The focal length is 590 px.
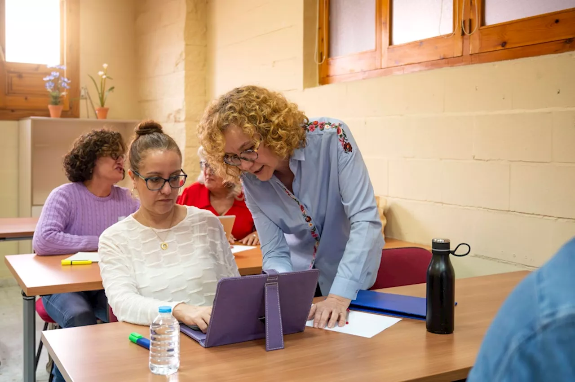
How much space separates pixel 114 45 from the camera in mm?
5973

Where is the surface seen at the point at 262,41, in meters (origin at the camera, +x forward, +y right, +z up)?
(4.32, -0.18, 1.10)

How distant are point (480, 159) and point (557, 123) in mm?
402

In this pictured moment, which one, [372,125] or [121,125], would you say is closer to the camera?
[372,125]

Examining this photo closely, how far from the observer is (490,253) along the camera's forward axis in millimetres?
2703

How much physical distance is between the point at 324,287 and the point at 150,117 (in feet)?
13.4

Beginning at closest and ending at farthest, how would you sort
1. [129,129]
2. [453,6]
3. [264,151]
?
1. [264,151]
2. [453,6]
3. [129,129]

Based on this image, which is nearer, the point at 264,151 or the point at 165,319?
the point at 165,319

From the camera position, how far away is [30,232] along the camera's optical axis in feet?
11.3

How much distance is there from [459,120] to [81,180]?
1.91 m

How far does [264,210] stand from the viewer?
2.04m

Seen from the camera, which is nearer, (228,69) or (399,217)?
(399,217)

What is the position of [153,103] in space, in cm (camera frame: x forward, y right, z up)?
(572, -130, 85)

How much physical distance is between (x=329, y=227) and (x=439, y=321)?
0.62m

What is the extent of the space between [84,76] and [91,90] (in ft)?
0.49

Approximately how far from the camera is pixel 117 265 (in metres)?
1.79

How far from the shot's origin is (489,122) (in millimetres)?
2654

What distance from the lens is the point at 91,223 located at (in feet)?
9.77

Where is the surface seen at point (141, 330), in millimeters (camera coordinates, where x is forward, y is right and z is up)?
(1562, -385, -369)

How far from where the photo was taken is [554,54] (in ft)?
7.86

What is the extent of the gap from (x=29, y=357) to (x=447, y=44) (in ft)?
7.85

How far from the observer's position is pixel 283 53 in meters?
4.07

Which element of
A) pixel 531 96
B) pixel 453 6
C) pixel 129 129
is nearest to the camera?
pixel 531 96
